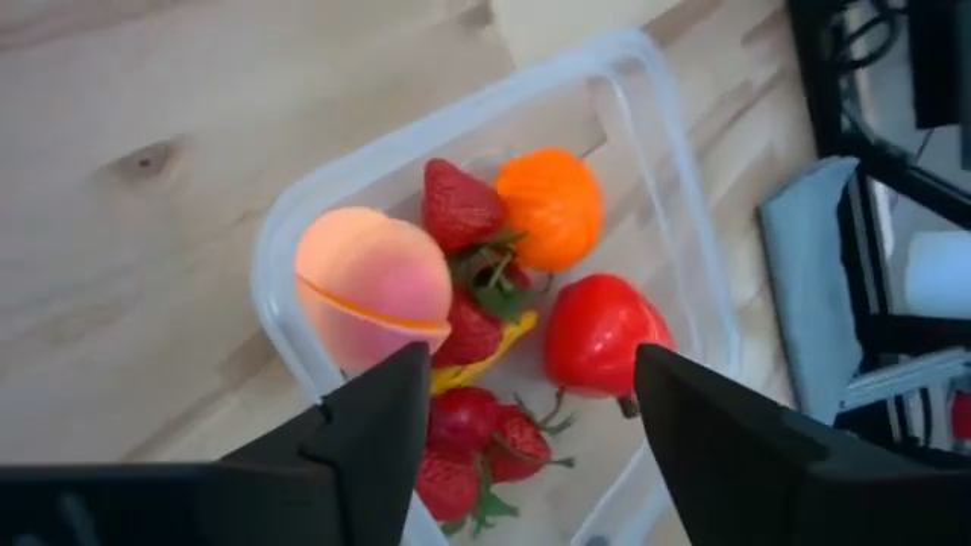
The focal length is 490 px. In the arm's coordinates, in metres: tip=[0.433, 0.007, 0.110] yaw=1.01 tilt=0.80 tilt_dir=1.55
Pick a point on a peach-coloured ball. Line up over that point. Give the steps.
Peach-coloured ball: at (373, 276)
Where the gripper would land: (345, 335)
Offset right in the picture ≈ -0.013 m, ignoring height (the point only appears right of the landing spot because of the viewpoint)
Offset up in the picture ≈ 0.020 m
Picture right, in the arm's axes = (cos(yaw), sin(yaw)) = (cos(1.01), sin(1.01)) = (0.532, 0.847)
Picture up, in the arm's axes = (-sin(yaw), cos(yaw)) = (-0.847, 0.532)
Move = offset right × picture right + offset up × picture up = -0.013 × (0.532, 0.847) + 0.020 × (-0.847, 0.532) = (-0.024, 0.000) m
New position = tip + move = (0.433, 0.007) + (-0.024, 0.000) = (0.409, 0.007) m
Distance to move = √((-0.024)² + 0.000²) = 0.024 m
Lined up before moving (within 0.02 m)? 0.024 ≥ 0.02, so no
